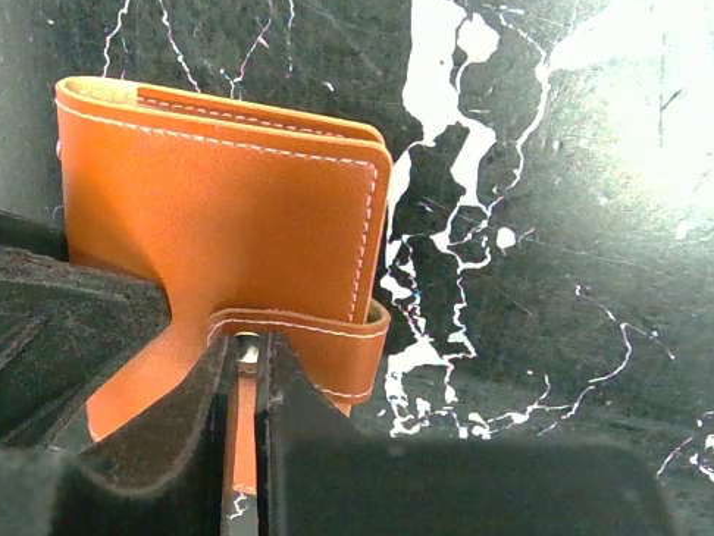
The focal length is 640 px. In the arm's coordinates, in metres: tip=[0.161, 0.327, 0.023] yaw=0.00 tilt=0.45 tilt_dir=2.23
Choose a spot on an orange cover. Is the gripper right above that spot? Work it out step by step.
Orange cover: pixel (226, 191)
Going straight down, the gripper lands at: (273, 300)
Offset right in the image ≈ -0.005 m
Offset up in the image ≈ 0.037 m
Image right, in the arm's axes = (cos(yaw), sin(yaw)) = (cos(0.00), sin(0.00)) = (1.000, 0.000)
Image up, in the arm's axes = (-sin(yaw), cos(yaw)) = (0.000, 1.000)
Move = offset right × image right + offset up × image up = -0.005 × (1.000, 0.000) + 0.037 × (0.000, 1.000) = (-0.005, 0.037) m
New position = tip + move = (0.161, 0.327) + (-0.005, 0.037) = (0.156, 0.364) m
Distance to move = √((-0.005)² + 0.037²) = 0.037 m
Lined up (within 0.02 m)? 0.037 ≥ 0.02, so no
